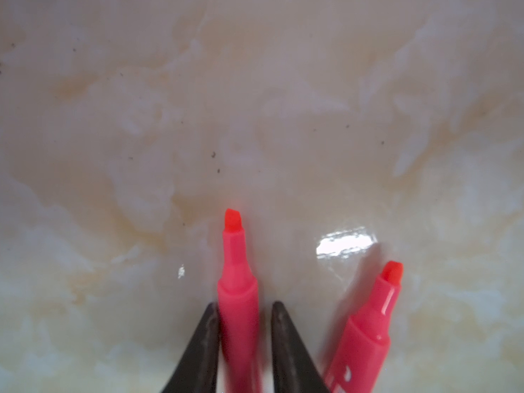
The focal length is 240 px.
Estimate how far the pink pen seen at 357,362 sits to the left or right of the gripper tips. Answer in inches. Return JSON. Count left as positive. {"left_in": -1.6}
